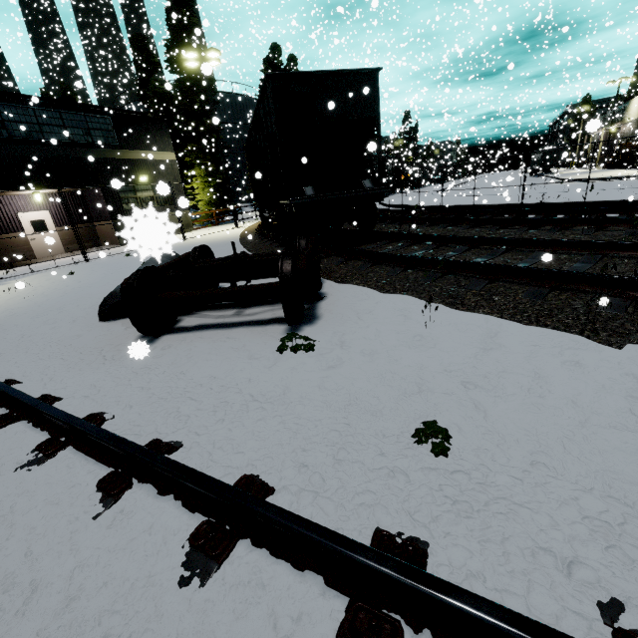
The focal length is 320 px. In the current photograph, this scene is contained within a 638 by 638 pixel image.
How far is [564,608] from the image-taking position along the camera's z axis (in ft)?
3.89

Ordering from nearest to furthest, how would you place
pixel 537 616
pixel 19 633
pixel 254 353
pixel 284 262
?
1. pixel 537 616
2. pixel 19 633
3. pixel 254 353
4. pixel 284 262

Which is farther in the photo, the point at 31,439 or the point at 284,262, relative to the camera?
the point at 284,262

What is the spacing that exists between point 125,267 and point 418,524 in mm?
12655

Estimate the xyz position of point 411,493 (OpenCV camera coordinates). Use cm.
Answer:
(50, 95, 174)

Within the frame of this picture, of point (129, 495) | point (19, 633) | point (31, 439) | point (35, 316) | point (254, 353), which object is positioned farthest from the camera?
point (35, 316)

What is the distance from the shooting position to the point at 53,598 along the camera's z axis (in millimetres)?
1451

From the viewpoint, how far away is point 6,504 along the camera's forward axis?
194cm

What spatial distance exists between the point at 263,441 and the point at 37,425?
201 cm

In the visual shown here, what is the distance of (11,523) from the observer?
1845mm

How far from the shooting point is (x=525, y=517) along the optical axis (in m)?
1.55

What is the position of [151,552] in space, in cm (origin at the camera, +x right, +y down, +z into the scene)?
(-84, 116, 159)

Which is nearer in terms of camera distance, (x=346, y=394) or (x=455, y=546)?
(x=455, y=546)

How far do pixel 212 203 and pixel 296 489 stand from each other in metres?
29.9

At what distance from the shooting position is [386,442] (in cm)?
220

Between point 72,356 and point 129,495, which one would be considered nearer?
point 129,495

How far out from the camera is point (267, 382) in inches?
124

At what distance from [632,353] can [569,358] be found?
0.55 m

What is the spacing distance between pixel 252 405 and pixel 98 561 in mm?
1353

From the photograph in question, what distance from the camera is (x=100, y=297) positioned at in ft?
24.5

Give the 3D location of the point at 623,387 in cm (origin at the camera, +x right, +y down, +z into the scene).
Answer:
(236, 53, 247)

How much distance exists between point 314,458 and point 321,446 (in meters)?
0.15

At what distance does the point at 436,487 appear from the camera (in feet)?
5.82
